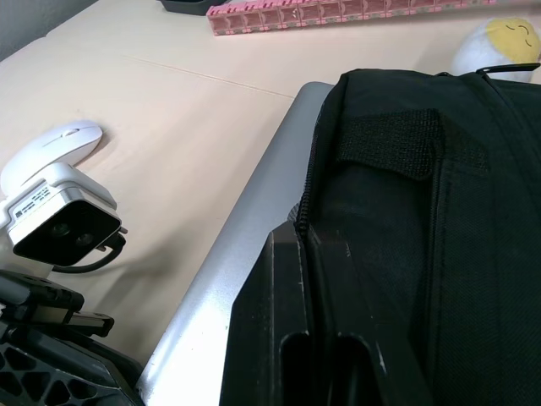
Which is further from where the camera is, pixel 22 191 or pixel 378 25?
pixel 378 25

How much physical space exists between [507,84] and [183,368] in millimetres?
208

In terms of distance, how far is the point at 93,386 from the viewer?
131 millimetres

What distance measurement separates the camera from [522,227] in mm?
107

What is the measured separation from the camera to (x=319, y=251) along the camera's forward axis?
2.87 inches

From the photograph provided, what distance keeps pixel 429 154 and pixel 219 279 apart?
0.105 meters

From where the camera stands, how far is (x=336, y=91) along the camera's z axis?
166 millimetres

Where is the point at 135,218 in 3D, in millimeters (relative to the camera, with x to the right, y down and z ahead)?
(-110, 15, 271)

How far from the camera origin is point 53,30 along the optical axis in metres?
0.603

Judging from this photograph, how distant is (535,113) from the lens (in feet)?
0.484

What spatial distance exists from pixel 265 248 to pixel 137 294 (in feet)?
0.611

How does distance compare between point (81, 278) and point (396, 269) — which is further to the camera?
point (81, 278)

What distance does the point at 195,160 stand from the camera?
0.298 metres

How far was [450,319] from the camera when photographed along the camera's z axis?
8.9 cm

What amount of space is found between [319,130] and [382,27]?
30.0 cm

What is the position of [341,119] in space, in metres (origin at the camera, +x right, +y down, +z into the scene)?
(0.032, -0.036, 0.149)

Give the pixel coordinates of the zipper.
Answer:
(300,233)

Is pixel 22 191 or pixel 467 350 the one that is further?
pixel 22 191
